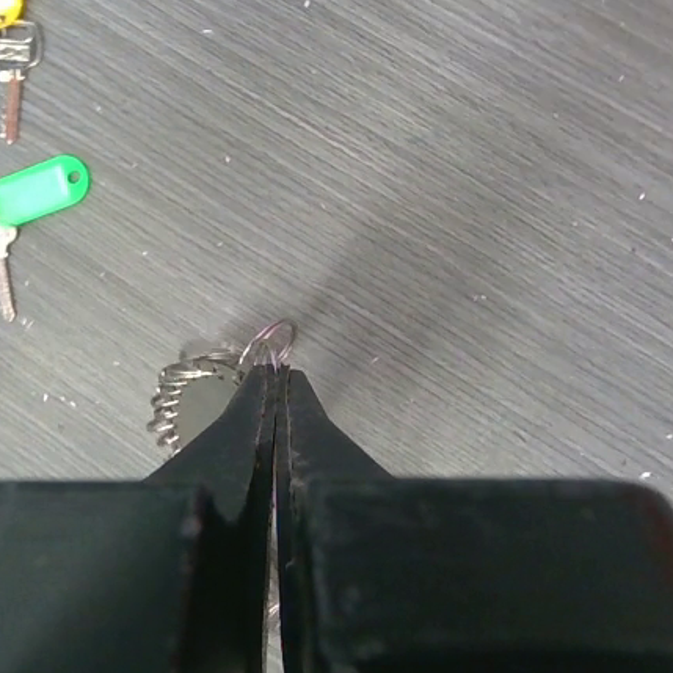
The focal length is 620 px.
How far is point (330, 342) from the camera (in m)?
0.252
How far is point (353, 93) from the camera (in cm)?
24.7
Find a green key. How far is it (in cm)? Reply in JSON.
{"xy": [54, 184], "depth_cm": 26.2}
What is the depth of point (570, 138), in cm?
23.6
